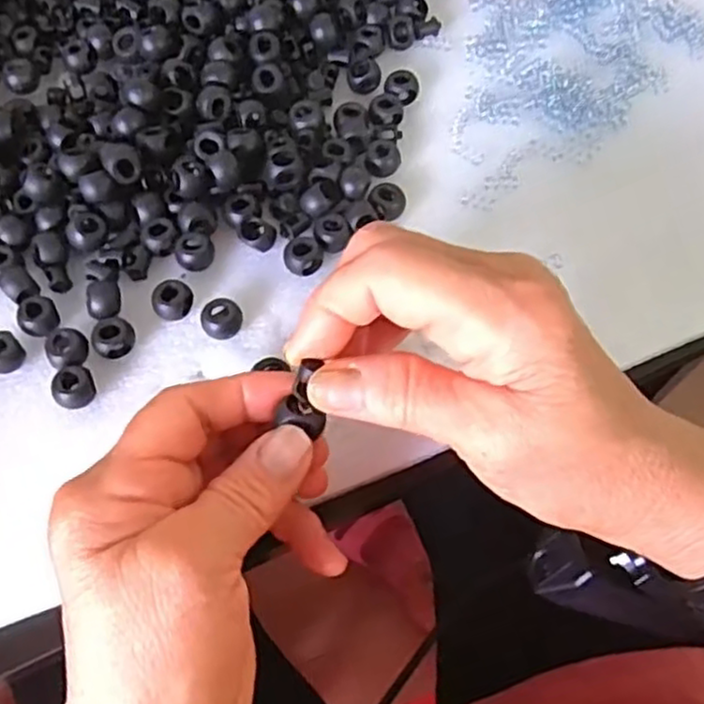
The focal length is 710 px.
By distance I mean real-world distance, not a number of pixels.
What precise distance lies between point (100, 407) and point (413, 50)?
9.94 inches

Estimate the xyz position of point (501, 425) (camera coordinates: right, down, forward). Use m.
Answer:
(0.042, 0.020, 0.201)

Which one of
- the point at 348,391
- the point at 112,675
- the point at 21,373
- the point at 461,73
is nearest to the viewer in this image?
the point at 112,675

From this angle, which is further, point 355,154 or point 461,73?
point 461,73

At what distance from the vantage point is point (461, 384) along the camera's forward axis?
214mm

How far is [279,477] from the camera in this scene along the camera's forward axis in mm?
234

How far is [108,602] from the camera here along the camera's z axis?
0.637 feet

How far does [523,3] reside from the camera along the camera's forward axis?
0.405 metres

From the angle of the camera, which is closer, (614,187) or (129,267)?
(129,267)

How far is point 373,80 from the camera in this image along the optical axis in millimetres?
371

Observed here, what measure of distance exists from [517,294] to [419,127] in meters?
0.192

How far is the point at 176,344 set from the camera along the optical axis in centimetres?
30.8

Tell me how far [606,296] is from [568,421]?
140 mm

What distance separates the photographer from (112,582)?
0.195m

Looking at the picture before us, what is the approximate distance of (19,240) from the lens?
1.045 feet

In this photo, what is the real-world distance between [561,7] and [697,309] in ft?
0.637

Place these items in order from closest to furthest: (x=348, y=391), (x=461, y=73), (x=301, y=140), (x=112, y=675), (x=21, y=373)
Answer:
(x=112, y=675), (x=348, y=391), (x=21, y=373), (x=301, y=140), (x=461, y=73)

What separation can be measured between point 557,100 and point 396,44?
0.091 m

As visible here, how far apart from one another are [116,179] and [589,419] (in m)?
0.230

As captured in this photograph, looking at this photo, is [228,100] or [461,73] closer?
[228,100]

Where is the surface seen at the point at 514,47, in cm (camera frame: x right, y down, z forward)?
(8.8, -16.6, 39.0)

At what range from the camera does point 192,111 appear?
34.8cm

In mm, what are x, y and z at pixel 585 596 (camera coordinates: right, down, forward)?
(90, 95, 282)
